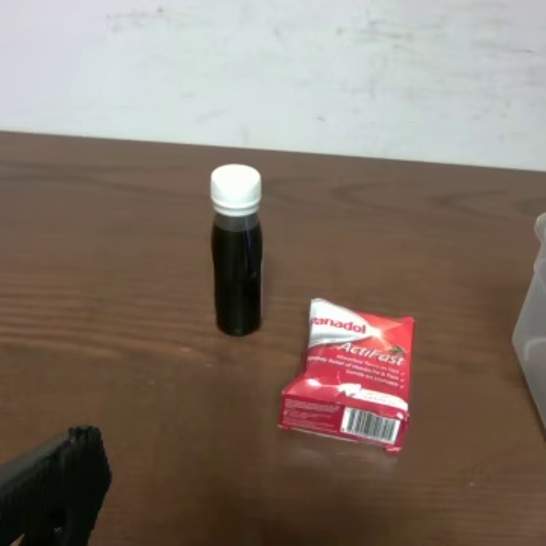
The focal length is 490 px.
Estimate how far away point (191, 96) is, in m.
0.531
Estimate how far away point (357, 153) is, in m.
0.578
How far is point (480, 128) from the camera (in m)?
0.566
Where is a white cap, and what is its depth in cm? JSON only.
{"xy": [235, 179], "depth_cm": 28.9}
